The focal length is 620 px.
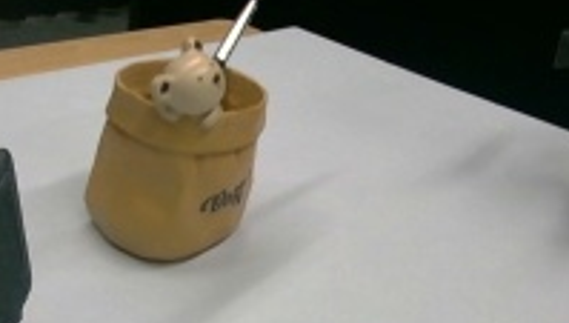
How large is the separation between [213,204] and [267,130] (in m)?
0.182

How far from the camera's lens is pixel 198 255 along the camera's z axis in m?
0.311

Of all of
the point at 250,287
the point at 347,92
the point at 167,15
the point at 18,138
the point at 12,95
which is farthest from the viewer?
the point at 167,15

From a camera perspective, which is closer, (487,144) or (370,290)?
(370,290)

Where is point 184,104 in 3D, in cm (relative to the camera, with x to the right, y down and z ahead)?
(-4.1, -2.3, 25.7)

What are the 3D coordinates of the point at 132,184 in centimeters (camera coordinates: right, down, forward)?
(-6.9, 1.1, 28.3)

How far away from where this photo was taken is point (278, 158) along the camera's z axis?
43.2 centimetres

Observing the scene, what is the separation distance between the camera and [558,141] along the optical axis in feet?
1.950

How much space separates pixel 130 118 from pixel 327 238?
13.6 centimetres

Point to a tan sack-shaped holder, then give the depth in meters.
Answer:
(178, 170), 0.277 meters

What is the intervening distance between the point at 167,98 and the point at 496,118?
1.443 ft

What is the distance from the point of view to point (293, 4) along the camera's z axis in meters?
1.104

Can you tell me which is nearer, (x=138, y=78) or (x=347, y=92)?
(x=138, y=78)

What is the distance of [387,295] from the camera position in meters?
0.316

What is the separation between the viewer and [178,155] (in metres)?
0.274

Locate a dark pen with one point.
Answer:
(238, 27)

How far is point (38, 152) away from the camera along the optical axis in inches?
14.43

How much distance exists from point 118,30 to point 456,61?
6.681 ft

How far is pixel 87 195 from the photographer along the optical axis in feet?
1.000
